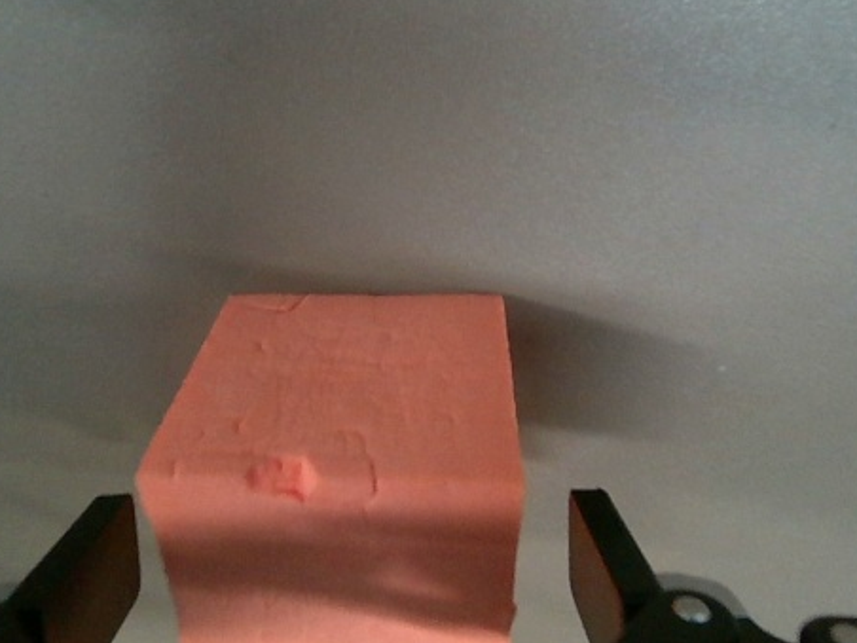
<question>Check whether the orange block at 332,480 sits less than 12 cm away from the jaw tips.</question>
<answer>Yes.</answer>
